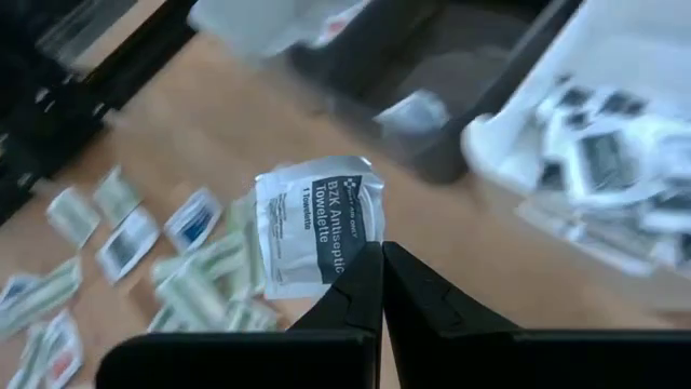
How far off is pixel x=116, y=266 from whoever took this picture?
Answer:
12.3 inches.
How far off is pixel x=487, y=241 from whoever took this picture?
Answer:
8.9 inches.
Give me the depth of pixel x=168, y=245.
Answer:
12.0 inches.
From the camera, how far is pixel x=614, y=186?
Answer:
7.6 inches.
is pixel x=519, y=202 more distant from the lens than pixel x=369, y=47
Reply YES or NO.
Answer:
NO.
